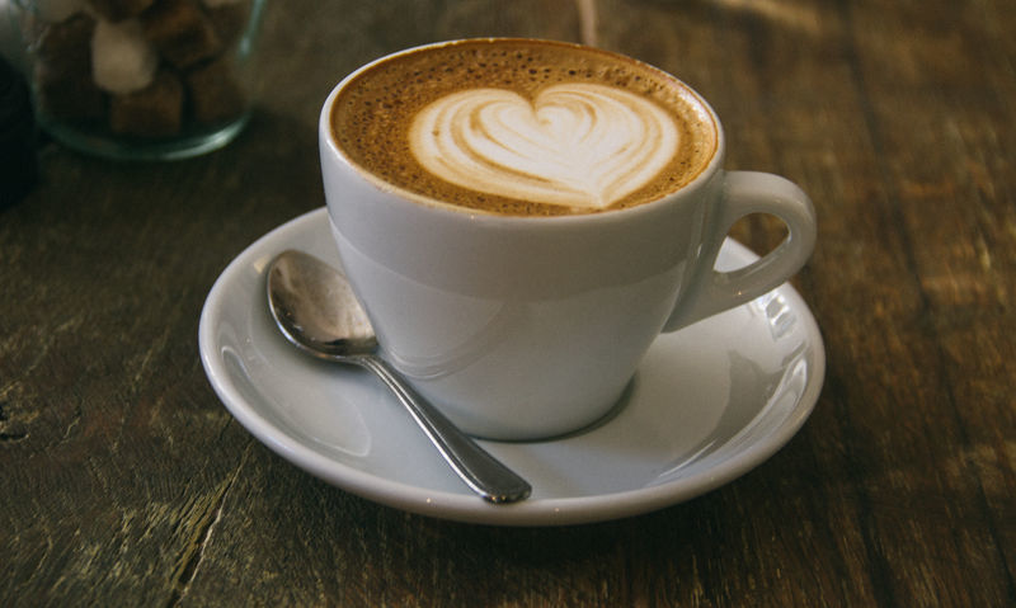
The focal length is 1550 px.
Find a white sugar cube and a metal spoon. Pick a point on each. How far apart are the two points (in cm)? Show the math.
White sugar cube: at (122, 57), depth ≈ 45.6 cm
Metal spoon: at (353, 342), depth ≈ 38.6 cm
Offset in the image plane ≈ 11.2 cm
Depth offset = 45.6 - 38.6 = 7.0 cm
Straight-line distance = sqrt(offset in the image plane^2 + depth offset^2) = sqrt(11.2^2 + 7.0^2) = 13.2 cm
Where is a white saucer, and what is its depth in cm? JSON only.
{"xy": [570, 477], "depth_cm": 35.6}
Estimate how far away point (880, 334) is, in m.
0.420
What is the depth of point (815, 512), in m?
0.351
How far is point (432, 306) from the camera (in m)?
0.344
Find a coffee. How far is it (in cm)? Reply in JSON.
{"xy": [525, 127], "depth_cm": 37.1}
